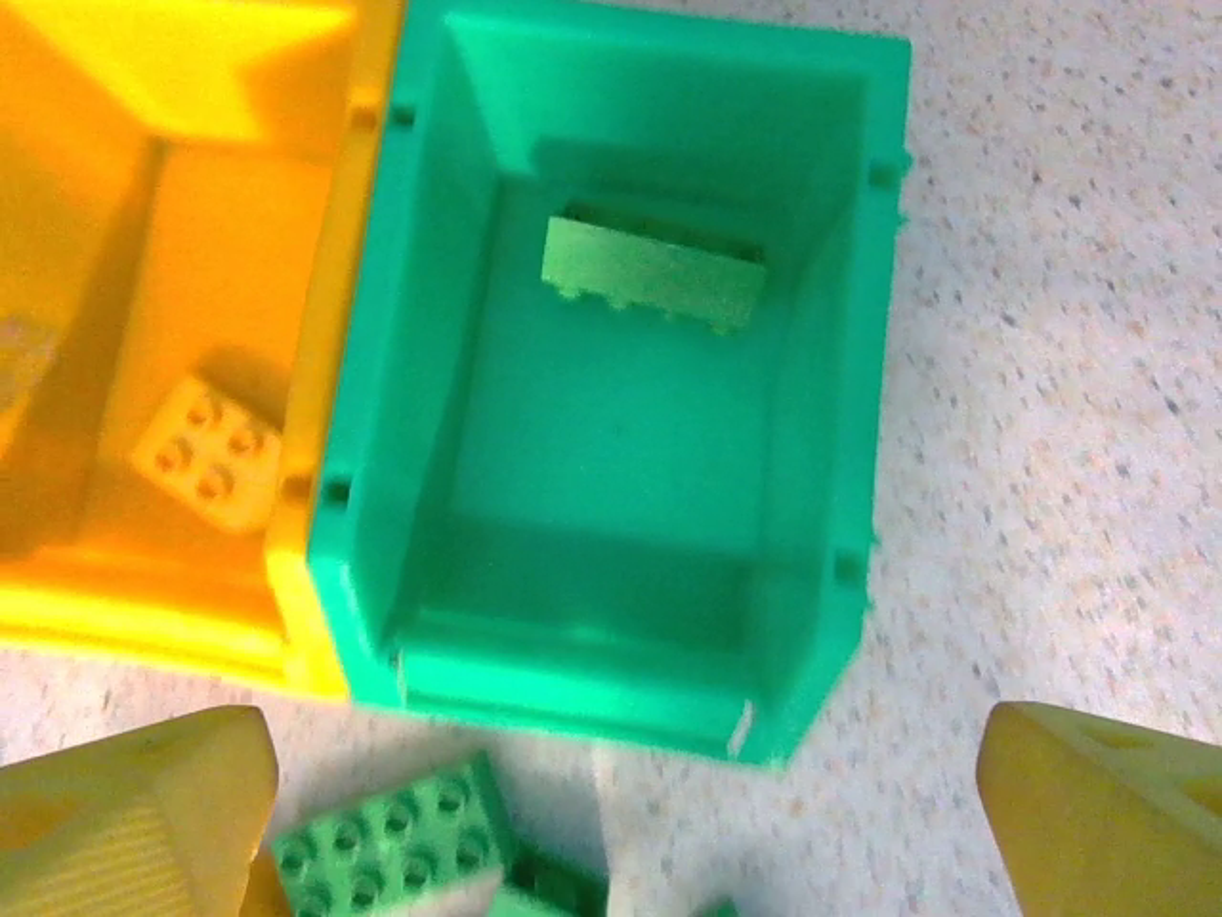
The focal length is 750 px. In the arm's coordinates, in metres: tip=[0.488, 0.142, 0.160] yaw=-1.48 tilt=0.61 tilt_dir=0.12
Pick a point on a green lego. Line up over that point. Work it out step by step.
Green lego: at (545, 887)
Where the gripper would land: (634, 656)
Offset right in the picture ≈ -0.027 m
Offset up in the picture ≈ -0.066 m
Picture right, in the arm's axes = (cos(yaw), sin(yaw)) = (cos(-1.48), sin(-1.48)) = (0.091, -0.996)
Picture up, in the arm's axes = (-sin(yaw), cos(yaw)) = (0.996, 0.091)
Move = offset right · picture right + offset up · picture up = -0.027 · (0.091, -0.996) + (-0.066) · (0.996, 0.091) = (-0.068, 0.021) m
Goal = tip + move = (0.488, 0.142) + (-0.068, 0.021) = (0.420, 0.163) m
Distance to move = √((-0.068)² + 0.021²) = 0.071 m
Lined up already (within 0.02 m)? 0.071 ≥ 0.02, so no
